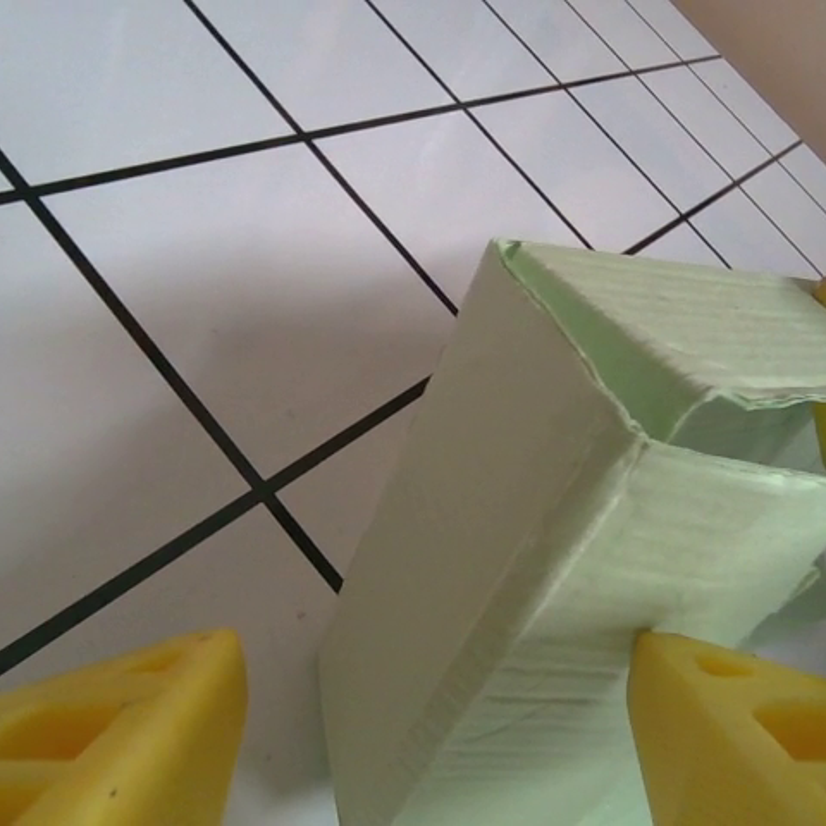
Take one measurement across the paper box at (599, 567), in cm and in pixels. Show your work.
Real span ≈ 6.1 cm
Opposite edges: (391, 478), (749, 632)
Apparent span = sqrt((749 - 391)^2 + (632 - 478)^2) = 390 px
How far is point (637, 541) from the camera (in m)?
0.078
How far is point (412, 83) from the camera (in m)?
0.299
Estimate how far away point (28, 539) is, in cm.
13.6
